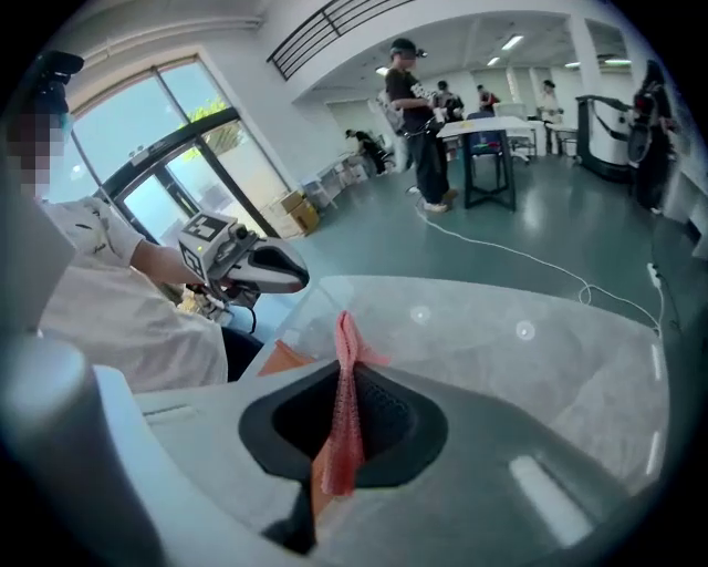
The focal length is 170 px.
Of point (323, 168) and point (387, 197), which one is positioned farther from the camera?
point (323, 168)

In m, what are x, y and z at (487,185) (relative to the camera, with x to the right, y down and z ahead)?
(1.551, -1.045, 1.429)

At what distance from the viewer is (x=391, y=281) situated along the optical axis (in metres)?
0.286

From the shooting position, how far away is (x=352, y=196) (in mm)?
3027

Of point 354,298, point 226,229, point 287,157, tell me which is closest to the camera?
point 226,229

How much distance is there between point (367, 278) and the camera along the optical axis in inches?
12.55

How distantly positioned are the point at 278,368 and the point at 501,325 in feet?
0.918

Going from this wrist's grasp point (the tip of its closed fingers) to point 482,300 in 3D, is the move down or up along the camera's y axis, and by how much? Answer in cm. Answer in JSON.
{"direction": "up", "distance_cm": 2.3}

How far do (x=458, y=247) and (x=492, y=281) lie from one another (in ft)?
1.320

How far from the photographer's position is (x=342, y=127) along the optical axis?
3.512 metres

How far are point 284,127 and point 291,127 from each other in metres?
0.149

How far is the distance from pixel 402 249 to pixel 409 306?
1.321 metres

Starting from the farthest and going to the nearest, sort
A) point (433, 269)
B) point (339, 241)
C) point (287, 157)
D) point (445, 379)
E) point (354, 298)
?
1. point (287, 157)
2. point (339, 241)
3. point (433, 269)
4. point (354, 298)
5. point (445, 379)

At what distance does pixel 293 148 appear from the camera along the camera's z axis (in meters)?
2.715

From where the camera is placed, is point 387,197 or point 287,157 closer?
point 387,197

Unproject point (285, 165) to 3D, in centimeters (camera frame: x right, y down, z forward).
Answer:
(-119.5, -212.1, 270.1)

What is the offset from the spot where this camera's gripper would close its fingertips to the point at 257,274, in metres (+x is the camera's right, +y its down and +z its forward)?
(-0.113, -0.058, 0.096)

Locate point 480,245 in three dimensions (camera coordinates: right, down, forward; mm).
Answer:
(995, -250, 1072)

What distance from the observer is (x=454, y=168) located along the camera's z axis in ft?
6.734

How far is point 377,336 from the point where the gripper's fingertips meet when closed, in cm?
13.6

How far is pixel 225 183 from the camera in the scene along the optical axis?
7.240ft

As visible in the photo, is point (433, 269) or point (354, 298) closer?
point (354, 298)

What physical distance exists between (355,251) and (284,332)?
1514mm

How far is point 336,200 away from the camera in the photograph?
3246mm

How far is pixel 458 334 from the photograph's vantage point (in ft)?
0.586

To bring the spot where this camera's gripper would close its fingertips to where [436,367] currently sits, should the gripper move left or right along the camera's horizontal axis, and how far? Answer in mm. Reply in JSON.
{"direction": "right", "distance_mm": 108}

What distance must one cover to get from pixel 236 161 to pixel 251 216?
1118 millimetres
